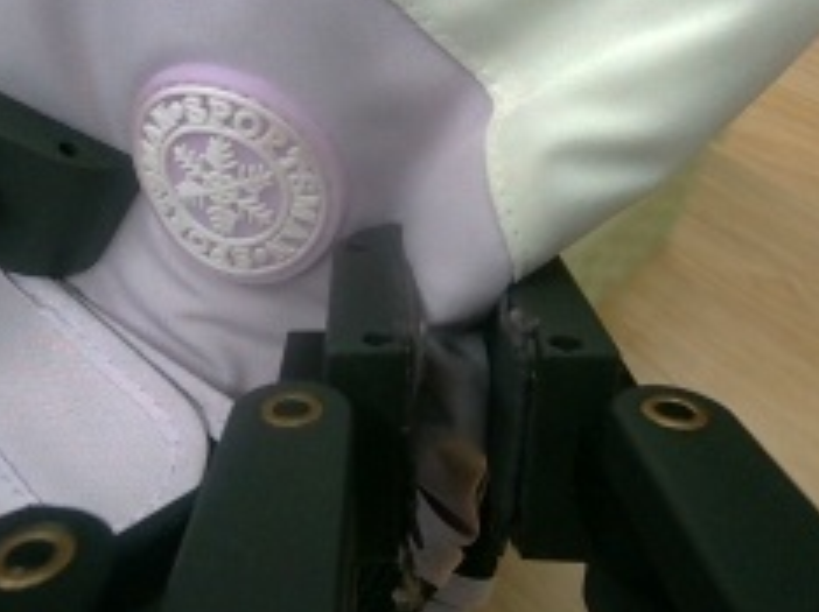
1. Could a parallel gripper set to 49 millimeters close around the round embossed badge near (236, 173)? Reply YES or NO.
YES
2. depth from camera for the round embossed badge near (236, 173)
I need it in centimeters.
8.5 centimeters
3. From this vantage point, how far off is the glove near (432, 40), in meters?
0.077 meters
